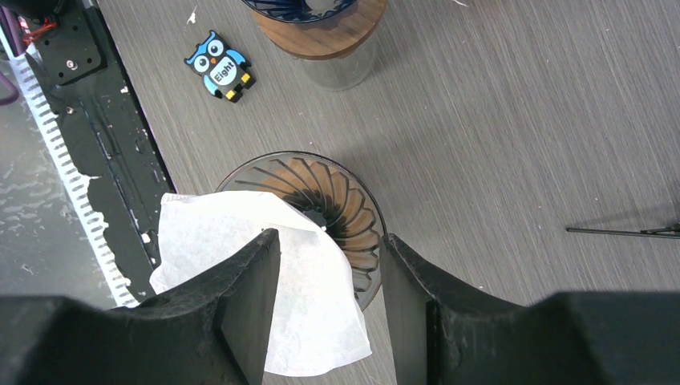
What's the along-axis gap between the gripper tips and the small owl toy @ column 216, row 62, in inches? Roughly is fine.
Around 11 inches forward.
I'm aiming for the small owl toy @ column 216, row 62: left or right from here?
Looks like left.
